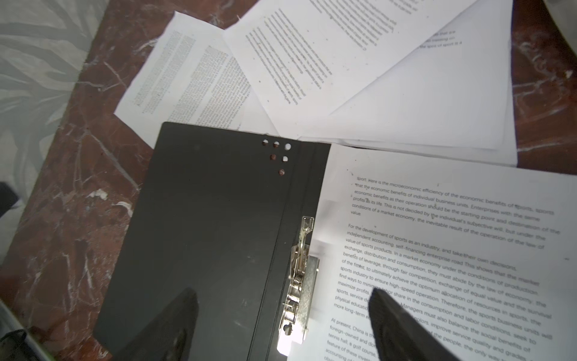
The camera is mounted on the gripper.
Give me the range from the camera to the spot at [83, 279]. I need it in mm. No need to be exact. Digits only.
319

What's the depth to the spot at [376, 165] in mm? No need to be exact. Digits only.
199

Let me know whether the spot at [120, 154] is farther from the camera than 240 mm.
Yep.

